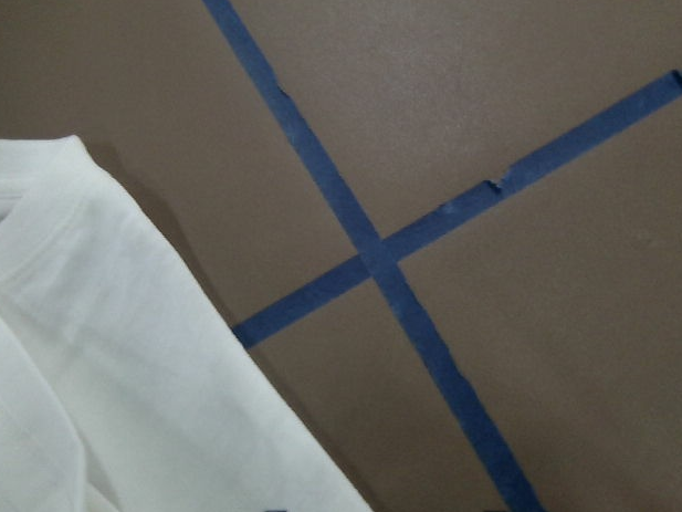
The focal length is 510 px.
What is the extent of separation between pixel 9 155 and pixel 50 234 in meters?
0.05

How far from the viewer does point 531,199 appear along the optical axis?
17.7 cm

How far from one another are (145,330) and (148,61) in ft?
0.39

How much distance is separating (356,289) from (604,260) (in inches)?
3.23

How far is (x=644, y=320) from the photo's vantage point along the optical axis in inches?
6.29

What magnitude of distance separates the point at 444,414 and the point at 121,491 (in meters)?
0.11

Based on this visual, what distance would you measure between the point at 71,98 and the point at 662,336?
0.25m

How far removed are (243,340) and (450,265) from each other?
3.04 inches

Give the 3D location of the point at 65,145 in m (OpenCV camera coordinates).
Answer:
(-0.113, -0.046, 0.210)

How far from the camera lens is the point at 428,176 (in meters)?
0.19

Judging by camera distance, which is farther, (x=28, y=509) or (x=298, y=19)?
(x=298, y=19)

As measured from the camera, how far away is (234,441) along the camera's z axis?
17.0 centimetres

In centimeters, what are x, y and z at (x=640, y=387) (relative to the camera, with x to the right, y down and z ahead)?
(9.1, 4.0, 15.5)

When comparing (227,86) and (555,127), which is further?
(227,86)

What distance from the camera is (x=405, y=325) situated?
0.17 metres

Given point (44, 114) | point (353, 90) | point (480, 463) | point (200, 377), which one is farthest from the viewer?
point (44, 114)

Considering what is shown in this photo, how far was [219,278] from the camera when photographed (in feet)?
0.62

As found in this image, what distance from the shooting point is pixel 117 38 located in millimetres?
232

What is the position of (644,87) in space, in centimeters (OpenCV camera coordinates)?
(10.7, -5.9, 18.0)

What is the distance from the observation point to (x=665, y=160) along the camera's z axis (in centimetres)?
17.2

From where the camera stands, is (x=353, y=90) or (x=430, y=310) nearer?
(x=430, y=310)

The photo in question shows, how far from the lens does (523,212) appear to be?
6.93 inches

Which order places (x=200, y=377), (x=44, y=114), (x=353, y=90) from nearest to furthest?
(x=200, y=377) < (x=353, y=90) < (x=44, y=114)
